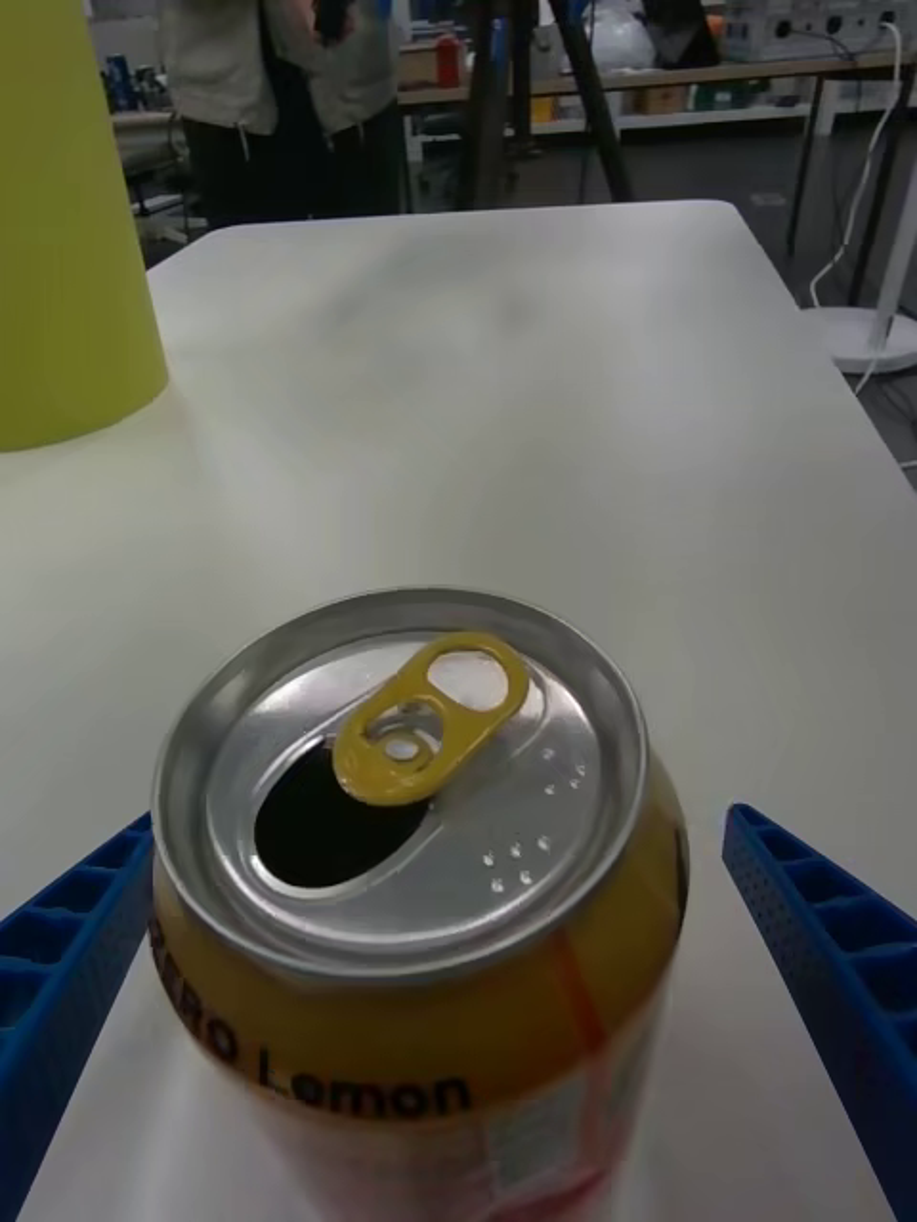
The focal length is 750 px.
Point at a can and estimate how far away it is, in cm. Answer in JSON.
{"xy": [486, 986], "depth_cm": 6.9}
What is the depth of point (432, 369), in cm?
50.6
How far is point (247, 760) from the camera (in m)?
0.089
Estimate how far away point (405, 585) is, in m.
0.317
